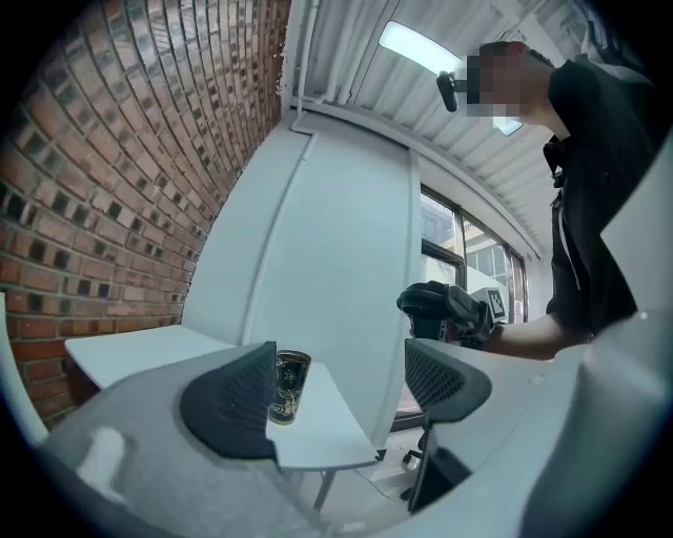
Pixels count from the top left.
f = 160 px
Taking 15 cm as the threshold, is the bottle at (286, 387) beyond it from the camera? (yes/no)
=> Yes
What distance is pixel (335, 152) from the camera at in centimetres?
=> I'd say 111.0 cm.
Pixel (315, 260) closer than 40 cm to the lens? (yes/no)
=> No
